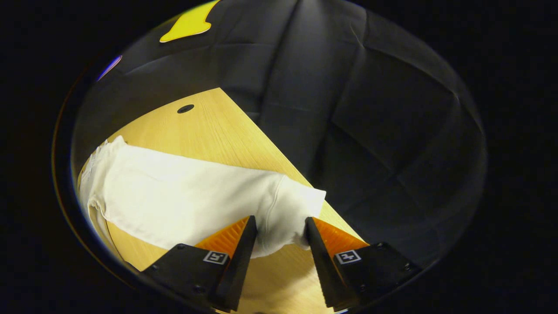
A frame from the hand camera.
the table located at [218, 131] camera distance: 25.5 cm.
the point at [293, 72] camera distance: 37.5 cm.
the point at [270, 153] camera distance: 22.5 cm.
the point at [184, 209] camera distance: 14.1 cm.
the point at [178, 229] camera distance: 12.2 cm.
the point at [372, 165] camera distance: 40.3 cm.
